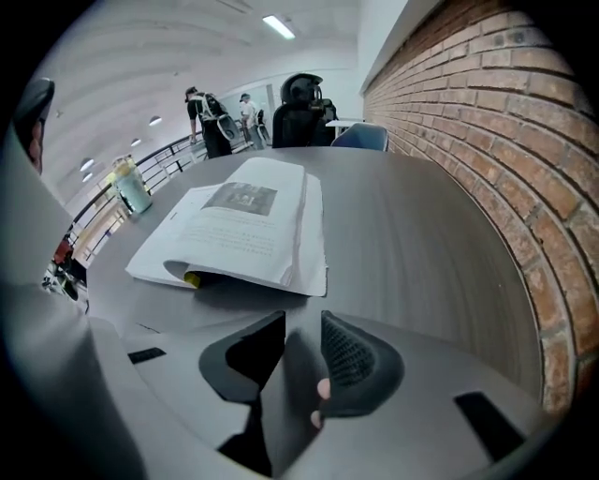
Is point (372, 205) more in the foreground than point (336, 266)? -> No.
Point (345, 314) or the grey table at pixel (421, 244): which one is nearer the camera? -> Point (345, 314).
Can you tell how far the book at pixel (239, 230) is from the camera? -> Approximately 164 mm.
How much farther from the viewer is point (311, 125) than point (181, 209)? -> Approximately 555 mm.
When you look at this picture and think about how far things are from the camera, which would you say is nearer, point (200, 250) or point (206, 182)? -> Point (200, 250).
